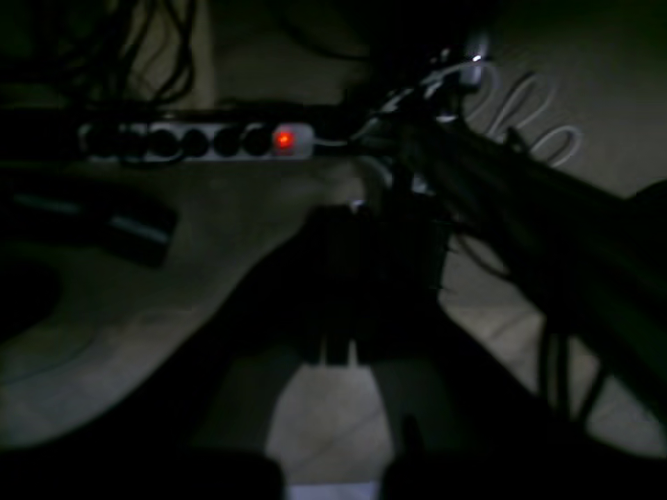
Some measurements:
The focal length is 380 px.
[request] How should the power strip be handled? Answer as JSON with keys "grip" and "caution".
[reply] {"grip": "hold the plastic casing by its sides", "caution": "keep it dry, don't poke the sockets and don't pull on the cords"}
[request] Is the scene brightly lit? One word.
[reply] No
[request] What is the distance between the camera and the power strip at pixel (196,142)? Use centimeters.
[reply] About 53 centimeters
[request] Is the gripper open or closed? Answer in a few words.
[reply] Hard to tell, too dark.
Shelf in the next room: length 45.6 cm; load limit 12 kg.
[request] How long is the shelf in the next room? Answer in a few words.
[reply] 45.6 cm
